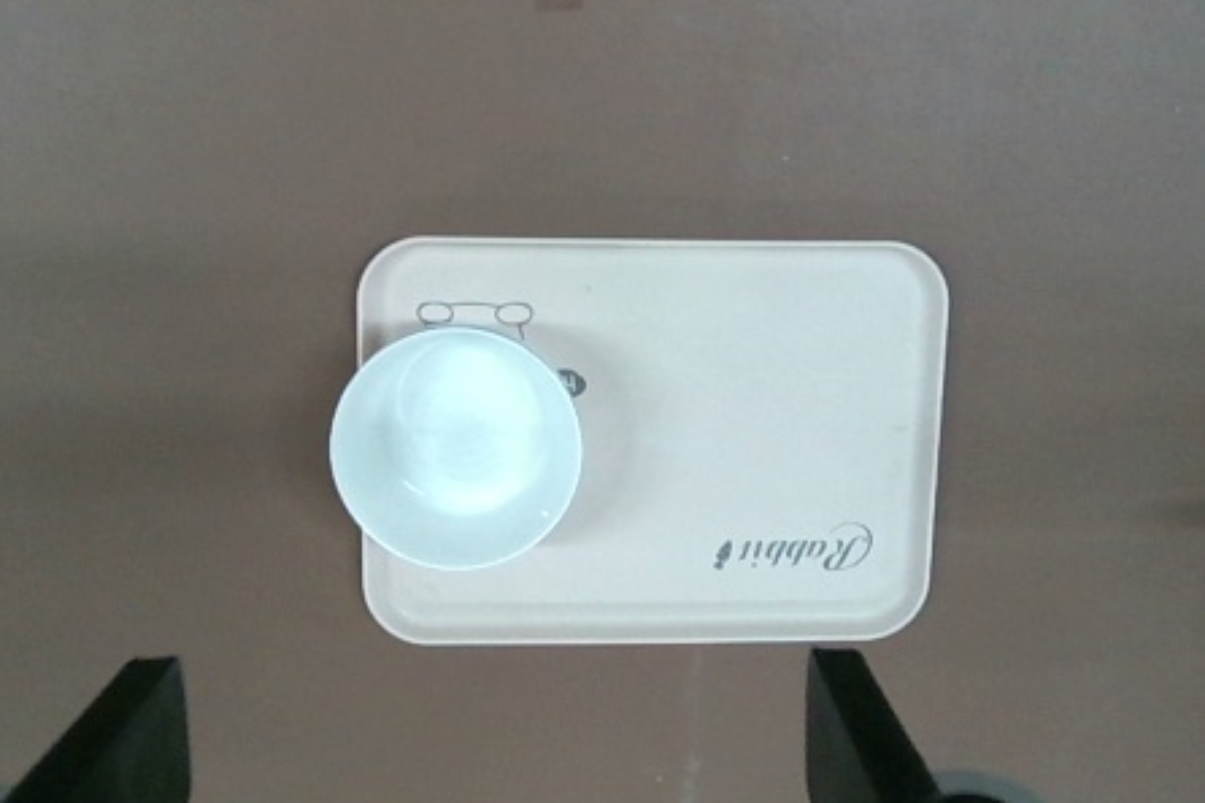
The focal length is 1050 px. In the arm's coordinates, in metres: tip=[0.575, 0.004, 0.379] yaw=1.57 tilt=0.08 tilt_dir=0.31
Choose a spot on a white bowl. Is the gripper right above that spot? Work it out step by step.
White bowl: at (455, 428)
Spot straight below the gripper: (530, 276)
Offset right in the picture ≈ -0.040 m
Offset up in the picture ≈ -0.075 m
Picture right, in the arm's axes = (cos(yaw), sin(yaw)) = (cos(1.57), sin(1.57)) = (0.001, 1.000)
Picture up, in the arm's axes = (-sin(yaw), cos(yaw)) = (-1.000, 0.001)
Move = offset right × picture right + offset up × picture up = -0.040 × (0.001, 1.000) + (-0.075) × (-1.000, 0.001) = (0.075, -0.040) m
Goal = tip + move = (0.575, 0.004) + (0.075, -0.040) = (0.650, -0.036) m
Distance to move = √(0.075² + (-0.040)²) = 0.085 m
Lined up (within 0.02 m)? 0.085 ≥ 0.02, so no
